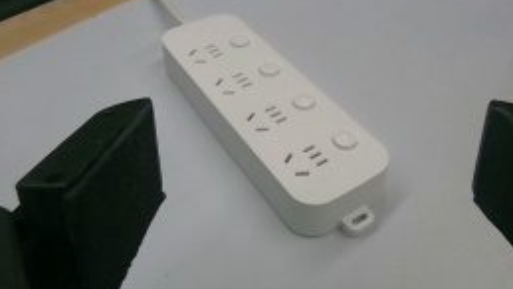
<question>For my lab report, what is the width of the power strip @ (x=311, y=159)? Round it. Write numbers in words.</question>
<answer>seven centimetres</answer>
